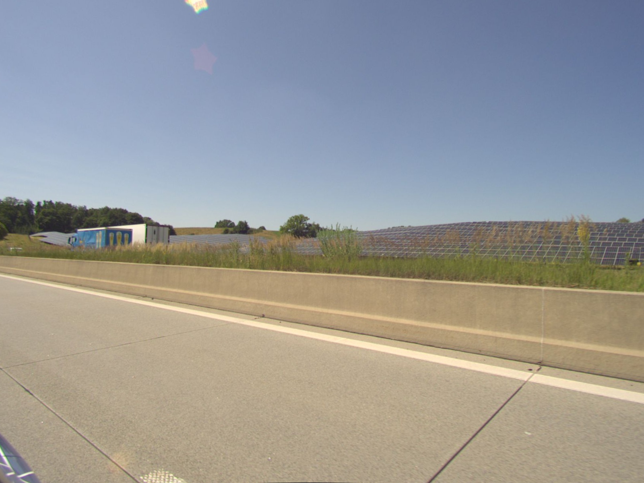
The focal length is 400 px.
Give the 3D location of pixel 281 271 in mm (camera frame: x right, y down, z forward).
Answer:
(-822, 589, 8122)

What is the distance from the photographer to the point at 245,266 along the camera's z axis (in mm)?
9113

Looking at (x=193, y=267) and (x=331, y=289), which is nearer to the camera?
(x=331, y=289)

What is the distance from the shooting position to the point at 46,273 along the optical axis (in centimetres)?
1704

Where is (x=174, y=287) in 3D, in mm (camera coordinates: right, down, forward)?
(-3847, 1161, 10372)

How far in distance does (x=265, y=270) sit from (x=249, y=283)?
48cm

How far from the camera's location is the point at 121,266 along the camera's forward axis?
41.2 feet

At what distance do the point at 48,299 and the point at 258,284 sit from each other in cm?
700

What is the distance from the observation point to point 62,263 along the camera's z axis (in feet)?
52.4

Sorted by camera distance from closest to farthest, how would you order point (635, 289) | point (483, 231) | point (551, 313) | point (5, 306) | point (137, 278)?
point (635, 289)
point (551, 313)
point (483, 231)
point (5, 306)
point (137, 278)

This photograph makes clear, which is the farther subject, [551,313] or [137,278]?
[137,278]

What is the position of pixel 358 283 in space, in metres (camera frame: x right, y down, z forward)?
(0.61, 0.69, 6.74)

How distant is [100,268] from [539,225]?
13.3m

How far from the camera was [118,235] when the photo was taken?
114 feet

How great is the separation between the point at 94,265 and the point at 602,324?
1452 centimetres

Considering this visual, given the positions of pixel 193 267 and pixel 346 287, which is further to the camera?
pixel 193 267

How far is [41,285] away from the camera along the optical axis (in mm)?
15352

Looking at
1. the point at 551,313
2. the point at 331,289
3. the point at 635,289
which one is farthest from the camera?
the point at 331,289

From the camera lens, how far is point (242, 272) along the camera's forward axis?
28.6 feet

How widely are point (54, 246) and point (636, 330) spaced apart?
21.0m

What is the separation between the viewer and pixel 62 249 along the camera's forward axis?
1714 centimetres

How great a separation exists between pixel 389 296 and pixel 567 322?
7.88ft

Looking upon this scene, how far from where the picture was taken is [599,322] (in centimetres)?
468
